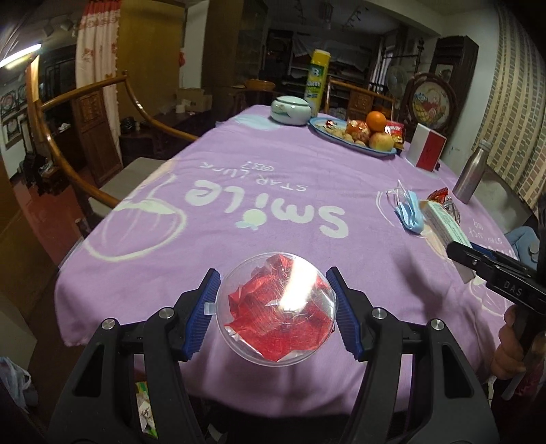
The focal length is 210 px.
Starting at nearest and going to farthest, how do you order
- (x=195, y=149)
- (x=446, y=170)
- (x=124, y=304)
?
(x=124, y=304)
(x=195, y=149)
(x=446, y=170)

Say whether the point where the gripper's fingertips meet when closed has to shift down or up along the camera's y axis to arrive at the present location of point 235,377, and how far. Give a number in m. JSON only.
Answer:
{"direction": "down", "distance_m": 0.086}

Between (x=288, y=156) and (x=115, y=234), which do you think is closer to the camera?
(x=115, y=234)

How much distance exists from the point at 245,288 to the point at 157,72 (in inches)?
96.10

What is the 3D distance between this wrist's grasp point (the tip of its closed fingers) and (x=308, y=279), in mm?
37

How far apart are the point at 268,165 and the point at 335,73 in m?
5.312

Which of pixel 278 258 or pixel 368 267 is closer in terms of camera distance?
pixel 278 258

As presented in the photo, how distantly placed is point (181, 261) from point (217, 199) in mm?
119

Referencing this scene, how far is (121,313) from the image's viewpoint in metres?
0.138

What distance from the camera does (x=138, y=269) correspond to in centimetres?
17.8

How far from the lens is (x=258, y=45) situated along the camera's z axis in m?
2.524

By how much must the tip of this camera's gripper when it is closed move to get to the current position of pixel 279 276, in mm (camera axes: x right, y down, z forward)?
(3, -7, -33)

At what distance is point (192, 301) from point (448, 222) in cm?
25.1

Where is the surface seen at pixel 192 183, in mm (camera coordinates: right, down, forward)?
(-129, -56, 315)

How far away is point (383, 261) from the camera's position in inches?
9.67

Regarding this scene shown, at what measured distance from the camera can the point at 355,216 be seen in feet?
1.019

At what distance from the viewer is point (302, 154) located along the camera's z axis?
46.1cm

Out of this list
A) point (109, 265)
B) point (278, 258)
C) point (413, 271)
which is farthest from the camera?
point (413, 271)

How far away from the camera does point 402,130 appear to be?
607mm

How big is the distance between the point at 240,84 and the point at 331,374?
108.23 inches

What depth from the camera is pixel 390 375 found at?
4.2cm

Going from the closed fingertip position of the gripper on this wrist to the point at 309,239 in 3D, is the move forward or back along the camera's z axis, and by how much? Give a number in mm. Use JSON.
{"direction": "forward", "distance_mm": 131}

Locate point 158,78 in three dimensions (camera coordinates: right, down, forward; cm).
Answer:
(-121.4, -148.5, 160.8)

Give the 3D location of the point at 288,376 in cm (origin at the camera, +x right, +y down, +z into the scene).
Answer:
(1.2, 12.2, 12.7)

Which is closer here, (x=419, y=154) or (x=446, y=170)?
(x=419, y=154)

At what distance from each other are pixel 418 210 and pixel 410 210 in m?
0.016

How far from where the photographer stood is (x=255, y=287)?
0.308 feet
